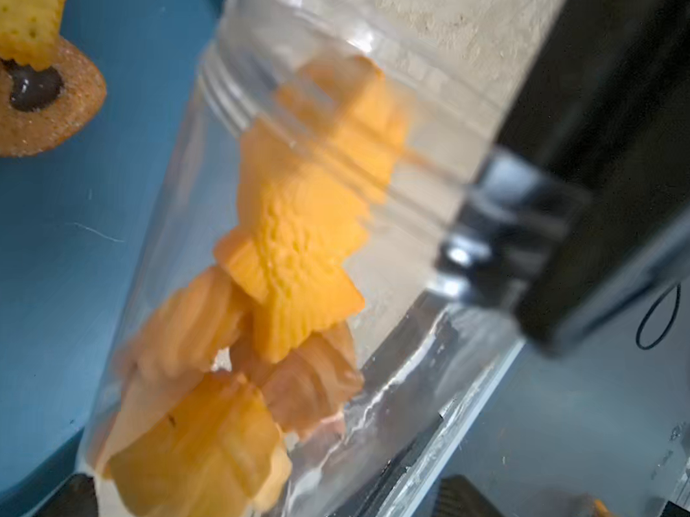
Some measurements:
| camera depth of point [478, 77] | 31.2 cm |
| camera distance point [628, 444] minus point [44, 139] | 40.0 cm |
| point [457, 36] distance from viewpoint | 29.4 cm |
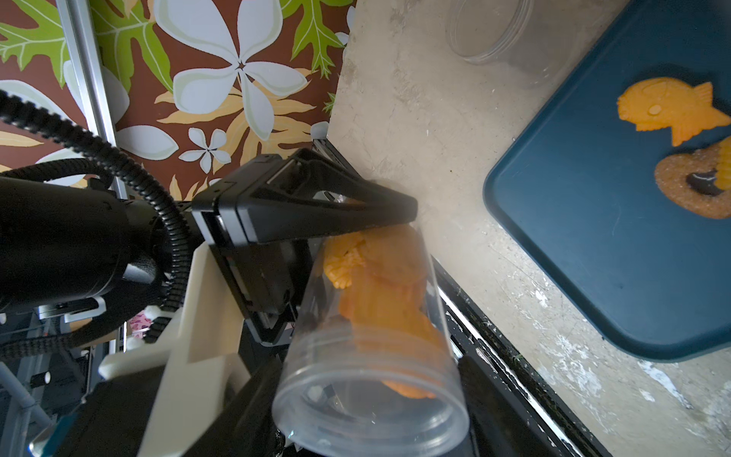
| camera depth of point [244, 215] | 11.5 cm |
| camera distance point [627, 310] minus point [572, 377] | -4.3 cm |
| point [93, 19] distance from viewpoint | 36.8 cm |
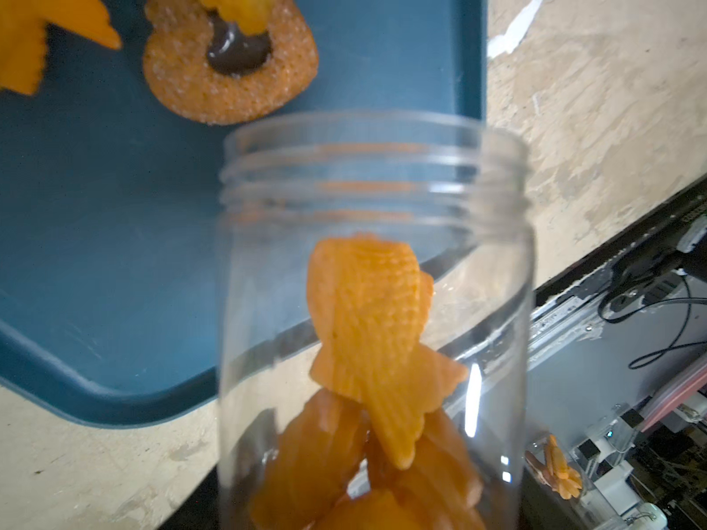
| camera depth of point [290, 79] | 10.1 cm |
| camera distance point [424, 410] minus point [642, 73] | -10.3 cm |
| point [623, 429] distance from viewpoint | 59.6 cm |
